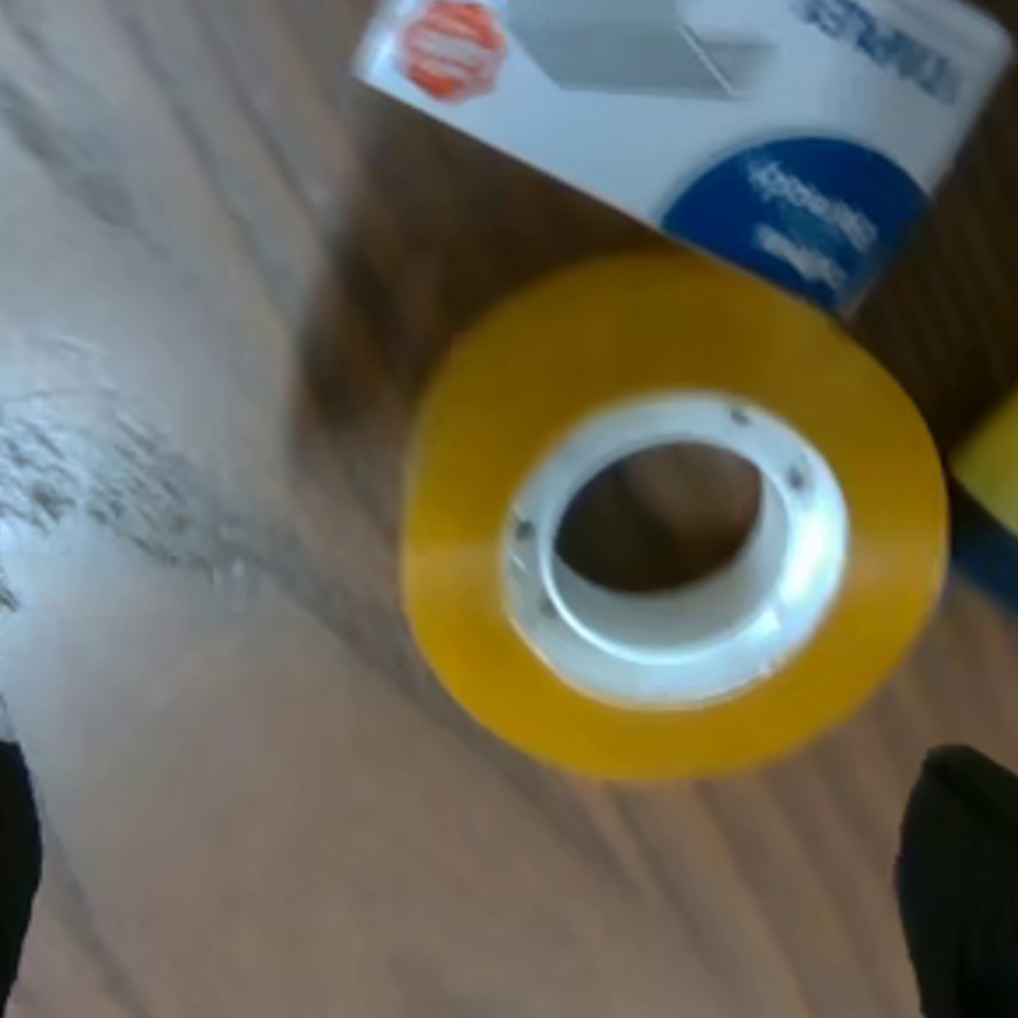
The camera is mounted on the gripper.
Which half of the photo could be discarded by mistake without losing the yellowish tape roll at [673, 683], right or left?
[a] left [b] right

[a]

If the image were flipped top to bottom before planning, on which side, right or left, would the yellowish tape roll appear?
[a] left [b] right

[b]

